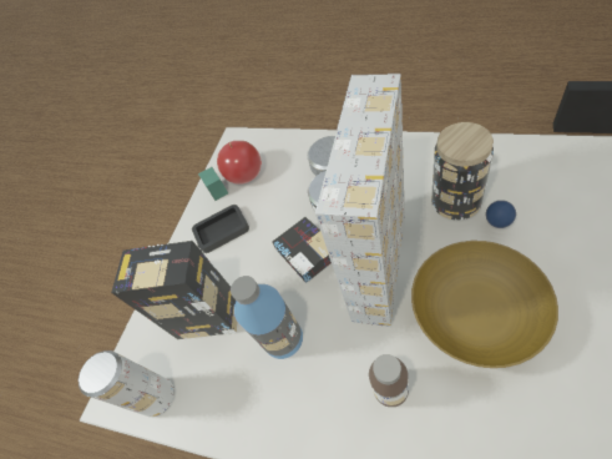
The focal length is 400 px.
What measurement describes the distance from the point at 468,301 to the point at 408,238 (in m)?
0.13

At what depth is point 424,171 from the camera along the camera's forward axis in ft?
2.31

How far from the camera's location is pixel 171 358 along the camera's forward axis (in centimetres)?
61.0

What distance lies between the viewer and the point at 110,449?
1269 mm

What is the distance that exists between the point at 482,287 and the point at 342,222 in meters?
0.30

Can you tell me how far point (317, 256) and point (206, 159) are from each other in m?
1.46

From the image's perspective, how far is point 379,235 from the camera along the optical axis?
0.37 metres

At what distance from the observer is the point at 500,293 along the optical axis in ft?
1.80

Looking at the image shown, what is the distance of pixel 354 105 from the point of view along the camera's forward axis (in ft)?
1.43

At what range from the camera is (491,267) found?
56.4 cm

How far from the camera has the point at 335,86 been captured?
2.04 metres

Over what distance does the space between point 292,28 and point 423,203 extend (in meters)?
2.14

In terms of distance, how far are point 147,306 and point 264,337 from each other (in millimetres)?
158

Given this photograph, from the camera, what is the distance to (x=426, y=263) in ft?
1.85

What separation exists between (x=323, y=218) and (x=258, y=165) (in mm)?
408

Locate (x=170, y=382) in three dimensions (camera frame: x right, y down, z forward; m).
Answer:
(-0.192, 0.217, 0.579)

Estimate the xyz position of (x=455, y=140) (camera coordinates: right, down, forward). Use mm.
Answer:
(205, -122, 546)

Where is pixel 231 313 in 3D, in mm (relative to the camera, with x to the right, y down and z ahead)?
(-110, 124, 600)
